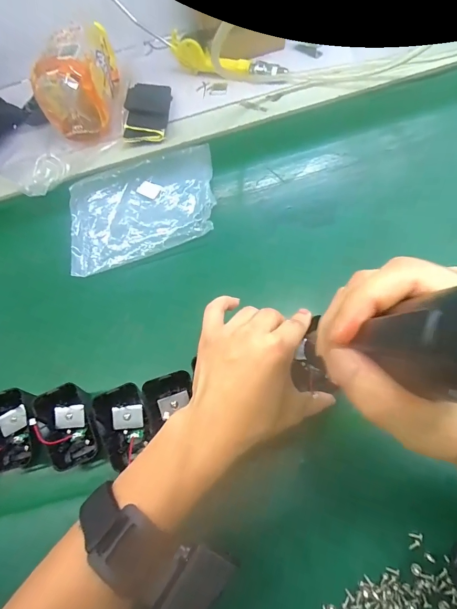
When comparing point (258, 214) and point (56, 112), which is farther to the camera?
point (56, 112)

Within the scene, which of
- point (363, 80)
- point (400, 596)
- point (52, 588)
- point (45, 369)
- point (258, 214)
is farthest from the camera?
point (45, 369)

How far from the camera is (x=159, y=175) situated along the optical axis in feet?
1.454

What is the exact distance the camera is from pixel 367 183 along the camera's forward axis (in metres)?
0.408

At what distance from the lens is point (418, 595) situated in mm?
236

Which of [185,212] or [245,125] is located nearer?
[185,212]

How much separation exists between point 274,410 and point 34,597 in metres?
0.181

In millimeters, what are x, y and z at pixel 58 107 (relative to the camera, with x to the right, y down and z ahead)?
(-237, -275, 469)

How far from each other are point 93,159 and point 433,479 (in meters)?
0.526

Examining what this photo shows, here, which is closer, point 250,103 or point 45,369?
point 250,103

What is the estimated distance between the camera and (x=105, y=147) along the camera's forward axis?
47.5 cm

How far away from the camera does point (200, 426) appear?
0.756 ft

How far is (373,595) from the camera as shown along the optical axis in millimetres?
239

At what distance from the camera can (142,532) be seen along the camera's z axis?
19.7 cm

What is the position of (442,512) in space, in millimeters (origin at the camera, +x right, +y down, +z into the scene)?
(158, 153, 248)

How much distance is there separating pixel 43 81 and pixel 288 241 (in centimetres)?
37.6

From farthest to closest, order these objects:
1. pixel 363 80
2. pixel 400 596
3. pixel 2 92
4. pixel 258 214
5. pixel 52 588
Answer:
1. pixel 2 92
2. pixel 363 80
3. pixel 258 214
4. pixel 400 596
5. pixel 52 588

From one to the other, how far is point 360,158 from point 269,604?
452mm

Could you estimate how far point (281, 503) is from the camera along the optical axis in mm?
273

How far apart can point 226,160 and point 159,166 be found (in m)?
0.090

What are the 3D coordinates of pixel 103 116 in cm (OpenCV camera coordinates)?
(-17.5, -26.4, 47.3)

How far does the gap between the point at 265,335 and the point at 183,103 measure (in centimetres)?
42.4

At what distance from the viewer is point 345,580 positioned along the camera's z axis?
0.247m
